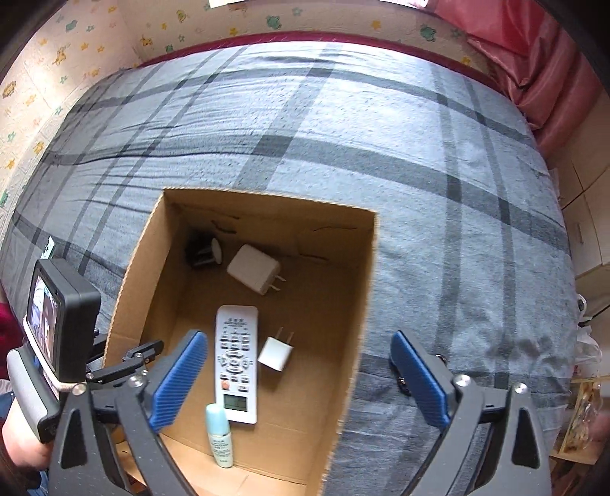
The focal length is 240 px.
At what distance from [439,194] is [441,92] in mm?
369

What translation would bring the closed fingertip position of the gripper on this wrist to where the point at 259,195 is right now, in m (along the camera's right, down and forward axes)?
(-0.036, -0.096, 0.062)

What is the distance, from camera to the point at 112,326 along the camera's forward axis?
16.0 cm

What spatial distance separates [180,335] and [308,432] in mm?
195

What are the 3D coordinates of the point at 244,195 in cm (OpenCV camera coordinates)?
(-5.0, -6.1, 19.7)

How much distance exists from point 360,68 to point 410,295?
56.6 cm

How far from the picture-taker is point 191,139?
1.302 ft

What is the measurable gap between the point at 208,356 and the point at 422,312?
264 millimetres

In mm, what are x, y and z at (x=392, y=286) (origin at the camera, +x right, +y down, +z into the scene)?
(111, 26, 268)

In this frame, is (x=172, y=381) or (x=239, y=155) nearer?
(x=172, y=381)

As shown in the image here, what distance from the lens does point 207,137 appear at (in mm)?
389

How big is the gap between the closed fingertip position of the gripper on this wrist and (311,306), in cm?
13.7

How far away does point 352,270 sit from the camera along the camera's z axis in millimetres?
275

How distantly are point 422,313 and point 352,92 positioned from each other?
1.506ft

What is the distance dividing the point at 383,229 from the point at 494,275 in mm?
186

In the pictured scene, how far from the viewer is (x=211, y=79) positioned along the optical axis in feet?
1.552

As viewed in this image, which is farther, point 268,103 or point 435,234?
point 268,103

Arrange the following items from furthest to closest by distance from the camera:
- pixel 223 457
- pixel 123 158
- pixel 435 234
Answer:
pixel 123 158 → pixel 435 234 → pixel 223 457

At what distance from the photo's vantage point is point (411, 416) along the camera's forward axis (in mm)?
211

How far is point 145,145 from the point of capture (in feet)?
1.362

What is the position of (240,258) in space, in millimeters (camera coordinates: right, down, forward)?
(-70, -8, 267)

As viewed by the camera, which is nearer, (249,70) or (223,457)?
(223,457)

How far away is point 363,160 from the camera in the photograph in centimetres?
33.4

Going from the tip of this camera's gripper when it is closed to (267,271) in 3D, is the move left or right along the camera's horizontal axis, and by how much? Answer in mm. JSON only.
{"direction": "left", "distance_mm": 38}

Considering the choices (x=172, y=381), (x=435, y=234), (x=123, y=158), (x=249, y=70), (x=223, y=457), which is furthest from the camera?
(x=249, y=70)

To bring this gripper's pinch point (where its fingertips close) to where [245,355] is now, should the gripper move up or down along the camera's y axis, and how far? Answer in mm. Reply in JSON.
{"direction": "down", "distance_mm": 60}

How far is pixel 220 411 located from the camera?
201mm
